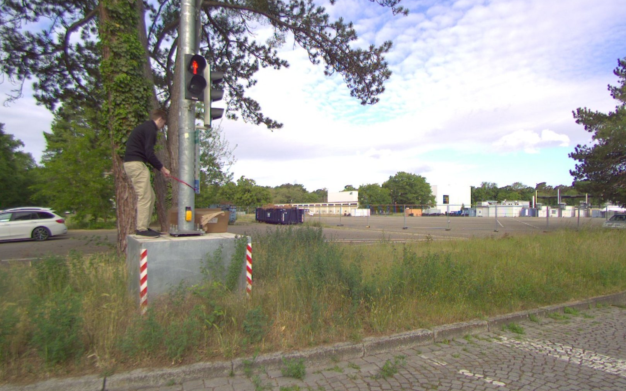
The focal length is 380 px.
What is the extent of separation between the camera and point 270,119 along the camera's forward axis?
15.0m

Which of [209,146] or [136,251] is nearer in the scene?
[136,251]

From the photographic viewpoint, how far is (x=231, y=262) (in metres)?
4.87

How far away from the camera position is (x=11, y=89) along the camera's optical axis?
1163cm

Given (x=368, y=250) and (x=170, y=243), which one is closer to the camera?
(x=170, y=243)

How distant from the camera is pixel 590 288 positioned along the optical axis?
718 centimetres

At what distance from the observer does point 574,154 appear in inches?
1287

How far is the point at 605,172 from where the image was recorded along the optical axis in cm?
3089

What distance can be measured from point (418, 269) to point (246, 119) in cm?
1090

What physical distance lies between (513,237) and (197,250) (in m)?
11.8

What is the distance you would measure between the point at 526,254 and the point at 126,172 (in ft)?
32.4

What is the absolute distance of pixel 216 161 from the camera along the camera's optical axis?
3033 centimetres

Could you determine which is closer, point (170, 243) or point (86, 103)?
point (170, 243)

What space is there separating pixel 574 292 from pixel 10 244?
18506 millimetres

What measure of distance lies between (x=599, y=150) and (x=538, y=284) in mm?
27362

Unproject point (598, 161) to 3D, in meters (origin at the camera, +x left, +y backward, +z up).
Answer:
(-23.22, -30.69, 2.62)

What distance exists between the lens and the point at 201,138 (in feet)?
102

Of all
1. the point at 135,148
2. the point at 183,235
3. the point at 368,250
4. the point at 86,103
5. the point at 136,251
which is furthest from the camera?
the point at 86,103

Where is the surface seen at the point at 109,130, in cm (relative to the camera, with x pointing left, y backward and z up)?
(402, -758, 122)

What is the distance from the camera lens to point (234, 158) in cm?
3220

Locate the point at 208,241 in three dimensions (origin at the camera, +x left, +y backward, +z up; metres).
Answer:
(1.35, -4.91, -0.57)

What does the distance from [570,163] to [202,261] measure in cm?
3868

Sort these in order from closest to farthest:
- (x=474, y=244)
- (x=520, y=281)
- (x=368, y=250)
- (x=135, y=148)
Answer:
(x=135, y=148) → (x=520, y=281) → (x=368, y=250) → (x=474, y=244)
